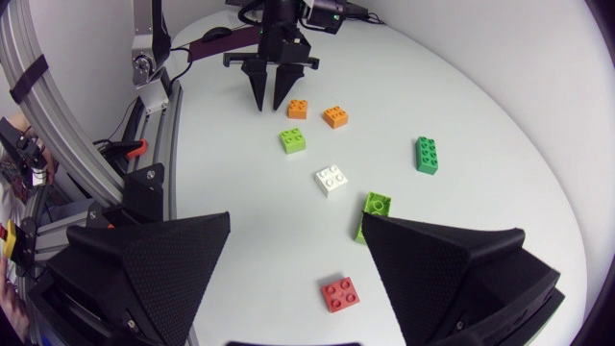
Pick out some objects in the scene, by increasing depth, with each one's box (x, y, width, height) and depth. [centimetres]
- red toy brick: [321, 277, 38, 35]; 19.1 cm
- lime green toy brick: [355, 192, 36, 52]; 25.7 cm
- white toy brick: [314, 164, 34, 33]; 28.1 cm
- lime green toy brick: [416, 136, 22, 39]; 30.6 cm
- lime green toy brick: [280, 128, 26, 26]; 32.3 cm
- orange toy brick: [323, 106, 25, 23]; 35.7 cm
- orange toy brick: [287, 100, 21, 19]; 37.7 cm
- black computer mouse: [201, 27, 32, 15]; 68.9 cm

